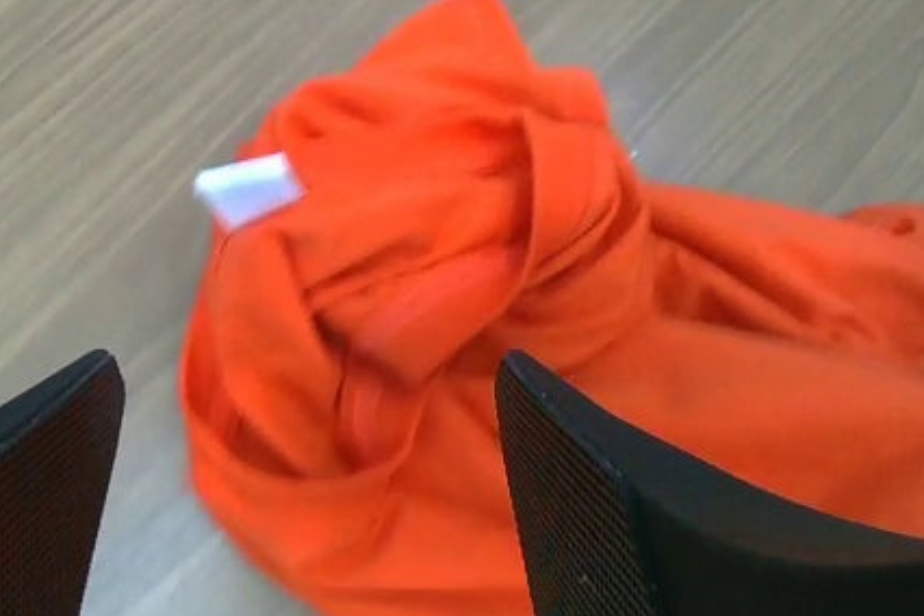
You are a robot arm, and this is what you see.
<question>Straight-line distance, gripper fingertips to the orange fabric seen at <807, 306> (meters)?</question>
<answer>0.205 metres</answer>
